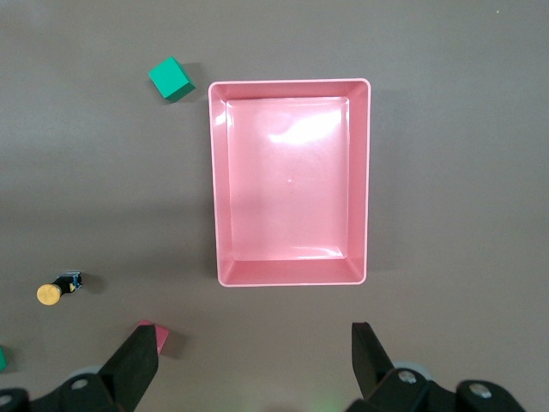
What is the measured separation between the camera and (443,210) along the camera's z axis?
2.027 ft

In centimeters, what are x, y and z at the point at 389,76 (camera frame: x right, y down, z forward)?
(19.6, -22.8, 57.6)

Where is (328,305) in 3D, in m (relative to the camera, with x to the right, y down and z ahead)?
(0.104, 0.193, 0.655)

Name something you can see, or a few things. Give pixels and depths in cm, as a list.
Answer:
- pink tray [219, 184]: 54.7 cm

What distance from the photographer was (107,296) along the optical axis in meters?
0.657

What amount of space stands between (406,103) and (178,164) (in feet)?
1.385

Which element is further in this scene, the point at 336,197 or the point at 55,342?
the point at 55,342

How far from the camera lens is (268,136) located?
59.6 centimetres

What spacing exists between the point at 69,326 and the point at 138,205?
299 millimetres

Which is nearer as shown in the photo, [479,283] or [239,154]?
[239,154]

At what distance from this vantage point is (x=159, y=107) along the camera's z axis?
59.0cm

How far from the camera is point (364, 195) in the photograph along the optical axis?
52.6 cm

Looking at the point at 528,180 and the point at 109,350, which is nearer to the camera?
the point at 528,180

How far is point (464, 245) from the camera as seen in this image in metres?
0.629

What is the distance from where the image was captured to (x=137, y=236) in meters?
0.634

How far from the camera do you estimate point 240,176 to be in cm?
61.1

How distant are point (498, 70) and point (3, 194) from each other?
93.0 cm

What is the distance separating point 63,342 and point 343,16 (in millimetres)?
827
